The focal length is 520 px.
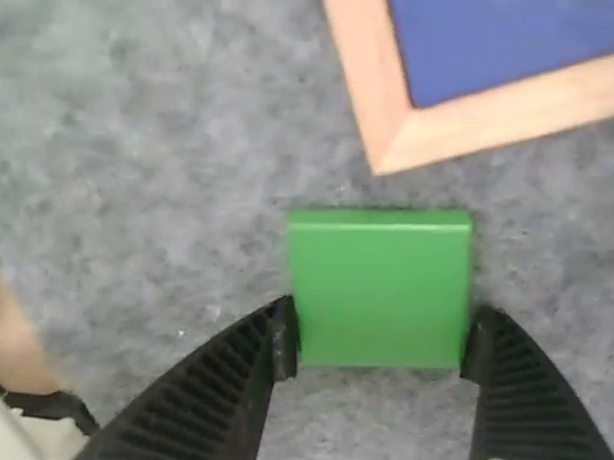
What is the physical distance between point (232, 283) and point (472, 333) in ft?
0.189

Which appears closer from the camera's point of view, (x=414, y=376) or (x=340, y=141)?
(x=340, y=141)

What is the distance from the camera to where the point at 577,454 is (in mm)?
81

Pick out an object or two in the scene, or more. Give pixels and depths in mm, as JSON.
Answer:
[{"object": "green square", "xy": [379, 290], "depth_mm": 118}]

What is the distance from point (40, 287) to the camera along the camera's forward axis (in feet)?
0.426

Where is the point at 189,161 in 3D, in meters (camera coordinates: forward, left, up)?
(0.110, 0.024, 0.014)

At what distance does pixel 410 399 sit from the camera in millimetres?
136

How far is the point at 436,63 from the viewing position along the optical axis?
95 mm

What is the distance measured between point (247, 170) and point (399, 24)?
0.136 feet

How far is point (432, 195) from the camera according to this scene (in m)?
0.109

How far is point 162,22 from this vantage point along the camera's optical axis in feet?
0.321

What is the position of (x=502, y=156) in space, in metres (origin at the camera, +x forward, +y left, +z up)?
(0.104, -0.040, 0.015)

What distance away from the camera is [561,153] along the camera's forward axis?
10.2 centimetres

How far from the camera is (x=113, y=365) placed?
14.0 centimetres

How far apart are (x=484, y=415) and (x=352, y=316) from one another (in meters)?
0.041

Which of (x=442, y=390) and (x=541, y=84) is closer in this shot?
(x=541, y=84)

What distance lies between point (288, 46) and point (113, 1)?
0.108ft
